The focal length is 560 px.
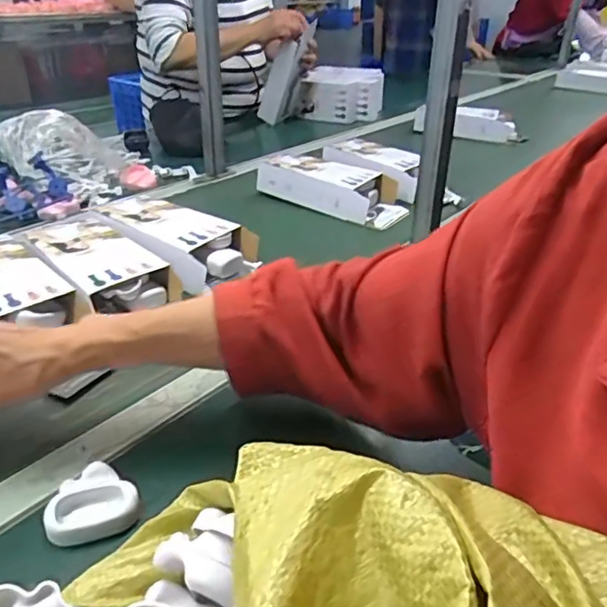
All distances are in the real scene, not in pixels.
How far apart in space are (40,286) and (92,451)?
0.210m

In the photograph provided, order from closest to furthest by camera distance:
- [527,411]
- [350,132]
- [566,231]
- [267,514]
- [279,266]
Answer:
[267,514]
[566,231]
[527,411]
[279,266]
[350,132]

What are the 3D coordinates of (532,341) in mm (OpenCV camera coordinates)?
(112, 19, 275)

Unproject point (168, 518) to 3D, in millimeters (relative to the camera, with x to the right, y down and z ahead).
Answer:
(-89, 141, 367)

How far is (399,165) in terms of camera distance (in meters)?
0.969

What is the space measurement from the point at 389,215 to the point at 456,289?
23.14 inches

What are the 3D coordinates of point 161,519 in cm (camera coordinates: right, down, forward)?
(-9.3, 14.2, 36.7)

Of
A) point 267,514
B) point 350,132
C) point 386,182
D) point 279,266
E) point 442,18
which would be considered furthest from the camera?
point 350,132

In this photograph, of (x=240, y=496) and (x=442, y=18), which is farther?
(x=442, y=18)

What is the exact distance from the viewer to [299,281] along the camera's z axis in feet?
1.439

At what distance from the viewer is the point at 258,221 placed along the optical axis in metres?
0.896

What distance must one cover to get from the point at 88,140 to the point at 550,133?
4.602 feet

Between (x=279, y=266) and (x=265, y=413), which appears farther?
(x=265, y=413)

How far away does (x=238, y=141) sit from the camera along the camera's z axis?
1.463 metres

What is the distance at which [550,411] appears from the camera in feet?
0.891

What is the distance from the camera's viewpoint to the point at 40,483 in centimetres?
41.9

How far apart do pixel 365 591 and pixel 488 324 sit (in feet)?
0.486

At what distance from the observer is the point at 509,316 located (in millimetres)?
281

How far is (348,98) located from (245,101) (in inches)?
10.59

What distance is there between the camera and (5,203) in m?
0.848

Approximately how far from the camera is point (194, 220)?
734 millimetres

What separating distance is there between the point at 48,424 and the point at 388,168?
2.193 feet
